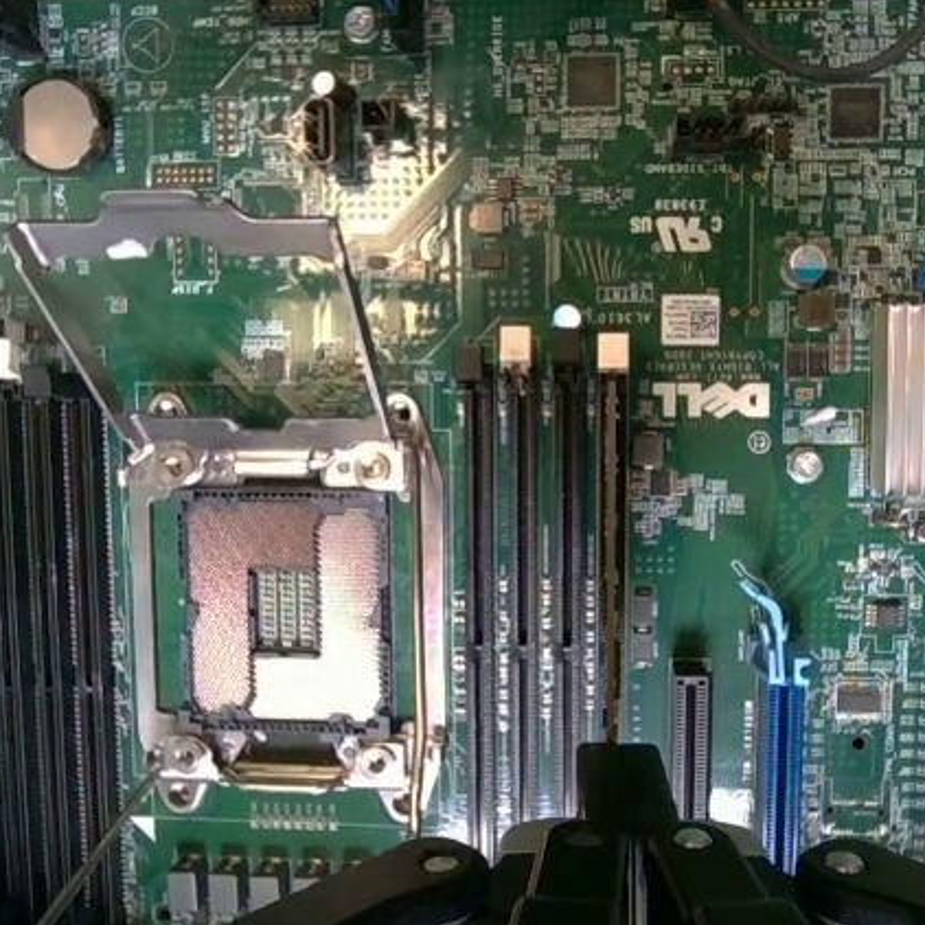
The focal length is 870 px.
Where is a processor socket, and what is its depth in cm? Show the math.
Position in the image: (281, 603)
Edges: (283, 497), (287, 724)
Span in pixels = sqrt((287 - 283)^2 + (724 - 497)^2) = 227 px
Real span ≈ 5.6 cm
Depth = focal length * real span / span in pixels = 870 * 5.6 / 227 = 21.5 cm
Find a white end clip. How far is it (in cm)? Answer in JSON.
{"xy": [614, 351], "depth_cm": 17.9}
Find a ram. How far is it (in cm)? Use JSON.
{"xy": [610, 571], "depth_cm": 19.7}
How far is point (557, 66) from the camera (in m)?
0.194
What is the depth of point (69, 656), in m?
0.211
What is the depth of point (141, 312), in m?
0.205
